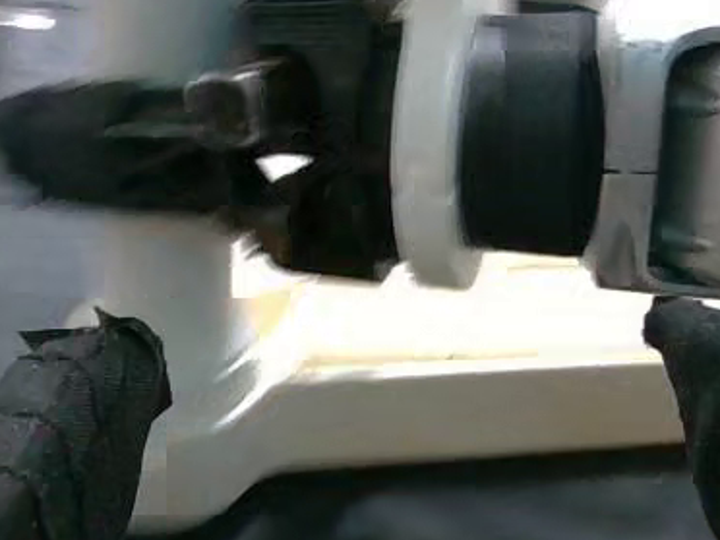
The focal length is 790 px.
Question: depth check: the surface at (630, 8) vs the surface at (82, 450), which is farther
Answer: The surface at (630, 8).

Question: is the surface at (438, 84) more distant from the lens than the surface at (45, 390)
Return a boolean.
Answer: True

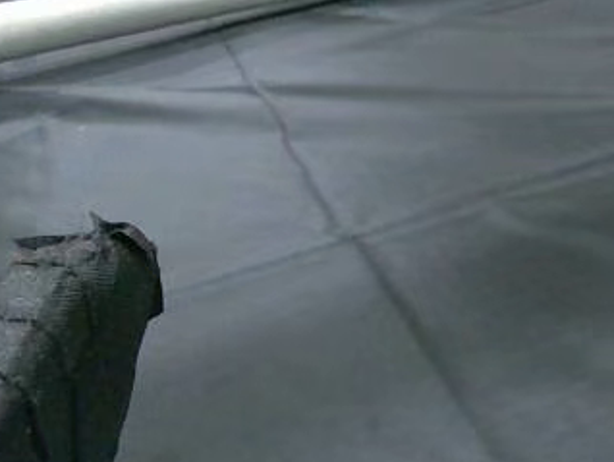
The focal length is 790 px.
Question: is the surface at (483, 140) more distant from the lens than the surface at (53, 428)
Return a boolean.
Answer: True

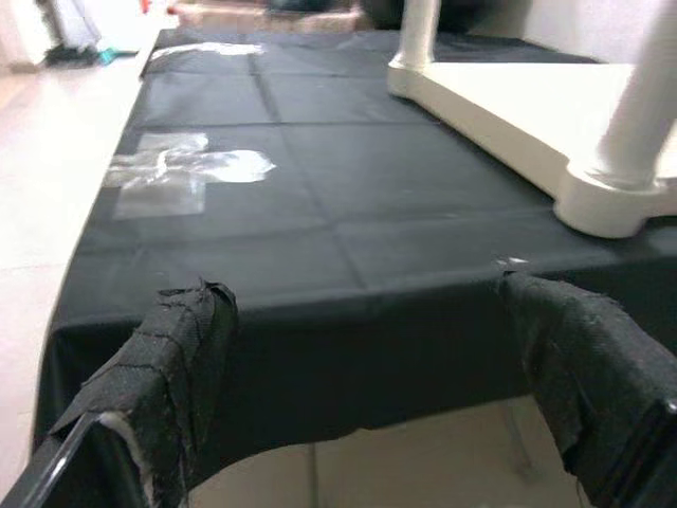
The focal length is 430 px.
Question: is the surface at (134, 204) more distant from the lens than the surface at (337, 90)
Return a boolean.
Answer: False

